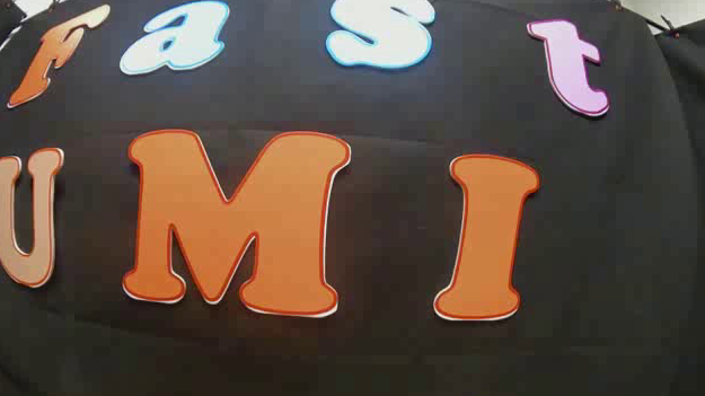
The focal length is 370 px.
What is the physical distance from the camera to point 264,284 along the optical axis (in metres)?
0.514

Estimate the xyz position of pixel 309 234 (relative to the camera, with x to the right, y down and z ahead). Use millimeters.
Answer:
(-62, 59, 523)

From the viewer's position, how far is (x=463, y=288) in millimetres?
541

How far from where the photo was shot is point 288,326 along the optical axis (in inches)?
20.36

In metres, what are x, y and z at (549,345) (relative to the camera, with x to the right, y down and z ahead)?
(0.375, 0.295, 0.550)

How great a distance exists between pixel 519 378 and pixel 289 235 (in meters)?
0.510

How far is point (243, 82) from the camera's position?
1.808 feet

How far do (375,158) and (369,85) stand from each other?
0.143 metres

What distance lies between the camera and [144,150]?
0.519 meters

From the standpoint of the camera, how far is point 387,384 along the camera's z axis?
52.4 cm

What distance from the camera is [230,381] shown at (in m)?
0.509

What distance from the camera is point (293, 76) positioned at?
0.558m

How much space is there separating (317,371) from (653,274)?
2.479 ft

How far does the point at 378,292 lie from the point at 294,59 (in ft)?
1.482

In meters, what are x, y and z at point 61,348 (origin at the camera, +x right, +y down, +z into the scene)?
(-0.594, 0.298, 0.488)

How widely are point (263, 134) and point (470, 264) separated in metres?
0.396

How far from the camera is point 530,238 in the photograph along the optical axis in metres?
0.563

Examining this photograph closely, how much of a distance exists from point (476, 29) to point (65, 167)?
81.1cm
